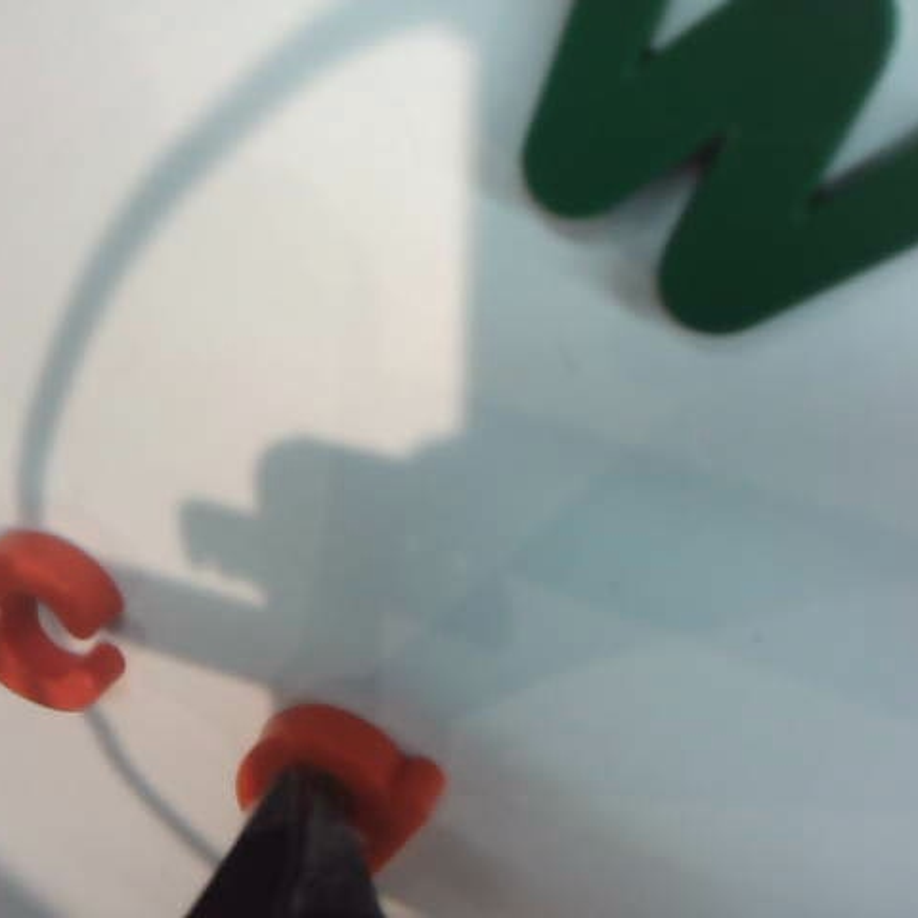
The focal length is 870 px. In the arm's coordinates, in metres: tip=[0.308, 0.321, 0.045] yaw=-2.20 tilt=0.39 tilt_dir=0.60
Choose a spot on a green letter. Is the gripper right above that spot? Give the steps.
Green letter: at (739, 146)
Where the gripper would land: (335, 747)
Error right in the image ≈ 0.033 m
Error up in the image ≈ 0.069 m
Image right, in the arm's axes = (cos(yaw), sin(yaw)) = (cos(-2.20), sin(-2.20)) = (-0.589, -0.808)
Image up, in the arm's axes = (-sin(yaw), cos(yaw)) = (0.808, -0.589)
Move = error right × image right + error up × image up = 0.033 × (-0.589, -0.808) + 0.069 × (0.808, -0.589) = (0.036, -0.067) m
New position = tip + move = (0.308, 0.321) + (0.036, -0.067) = (0.344, 0.254) m
Distance to move = √(0.036² + (-0.067)²) = 0.076 m
Lined up (within 0.02 m)? 0.076 ≥ 0.02, so no
